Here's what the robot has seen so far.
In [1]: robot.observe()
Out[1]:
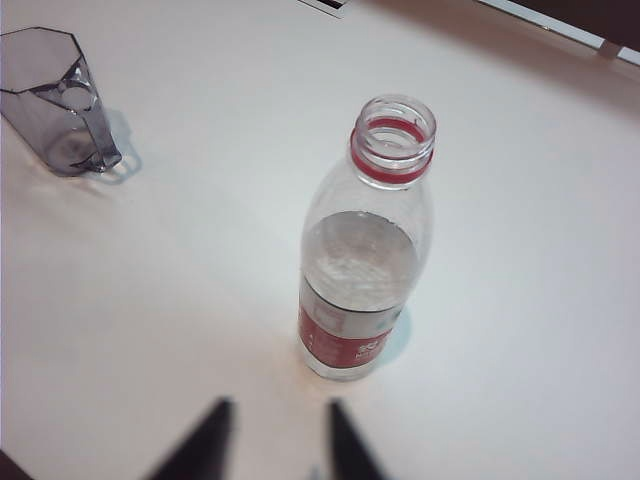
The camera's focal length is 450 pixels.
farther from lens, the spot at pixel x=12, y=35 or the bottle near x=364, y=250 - The spot at pixel x=12, y=35.
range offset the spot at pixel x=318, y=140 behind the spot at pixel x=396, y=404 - 5 inches.
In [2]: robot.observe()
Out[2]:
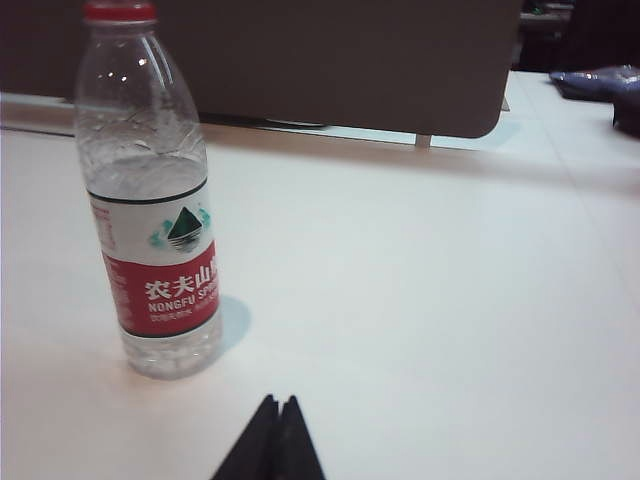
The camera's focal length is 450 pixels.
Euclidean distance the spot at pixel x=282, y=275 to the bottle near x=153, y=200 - 7 inches.
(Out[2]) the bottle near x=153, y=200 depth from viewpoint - 9 inches.
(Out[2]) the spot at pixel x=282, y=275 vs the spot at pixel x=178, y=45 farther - The spot at pixel x=178, y=45.
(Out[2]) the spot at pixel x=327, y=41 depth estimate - 26 inches.
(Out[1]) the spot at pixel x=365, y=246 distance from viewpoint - 8 inches.
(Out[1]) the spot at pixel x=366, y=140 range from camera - 7 inches.
